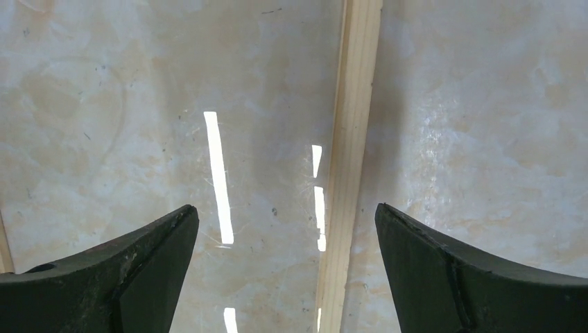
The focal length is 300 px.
Query: Is pixel (527, 254) more than 44 cm from where the picture was taken?
Result: no
Query: Is pixel (467, 99) more than 40 cm from where the picture was taken?
Result: no
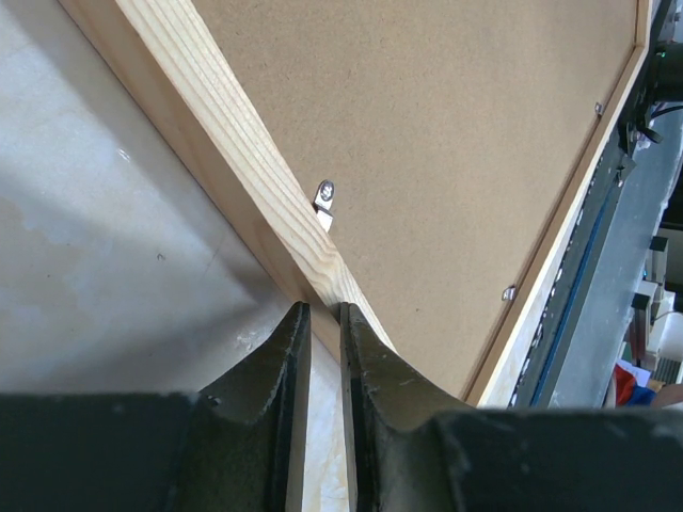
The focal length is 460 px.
Query: Is pixel (461, 261) more than 18 cm from where the picture was taken?
Result: yes
Query: Is pixel (635, 308) more than 200 cm from where the picture was taken?
Result: no
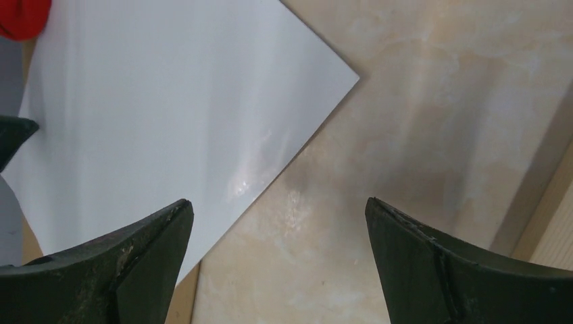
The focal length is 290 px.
Query: Is pixel (242, 59) more than 10 cm from where the picture was taken?
Result: yes
Query: Is pixel (501, 53) more than 5 cm from where the picture was taken?
Result: yes
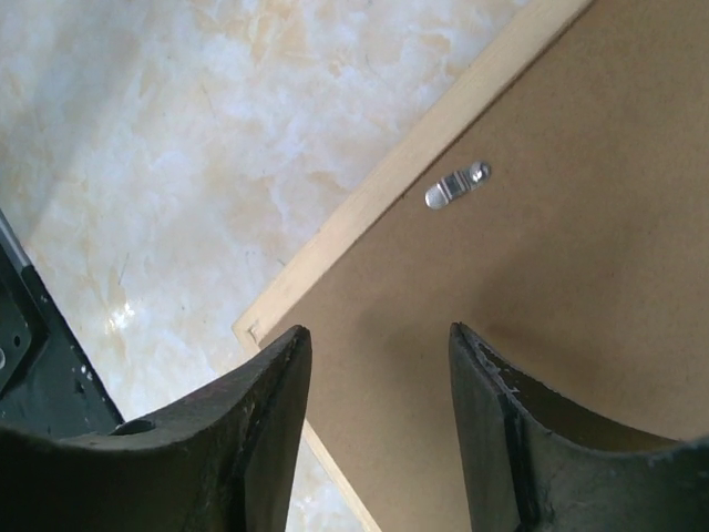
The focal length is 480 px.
Query: Is pixel (226, 474) more than 5 cm from where the picture was taken?
Result: yes
Query: Is pixel (34, 151) more than 20 cm from where the picture was taken?
Result: yes
